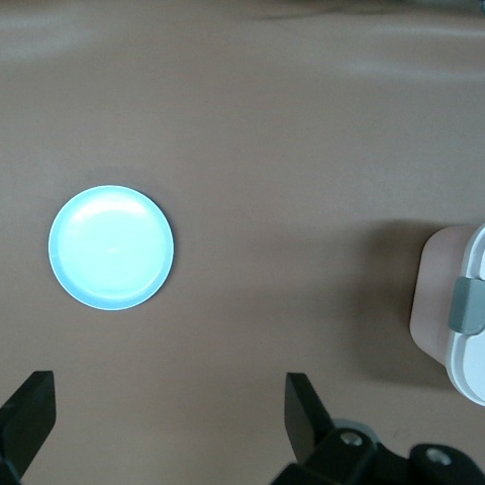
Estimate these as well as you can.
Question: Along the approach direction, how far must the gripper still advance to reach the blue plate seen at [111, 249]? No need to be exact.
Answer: approx. 43 cm

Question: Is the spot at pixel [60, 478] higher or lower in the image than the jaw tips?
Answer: lower

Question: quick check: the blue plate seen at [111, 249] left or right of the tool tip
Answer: left

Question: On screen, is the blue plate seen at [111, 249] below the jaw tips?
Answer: no

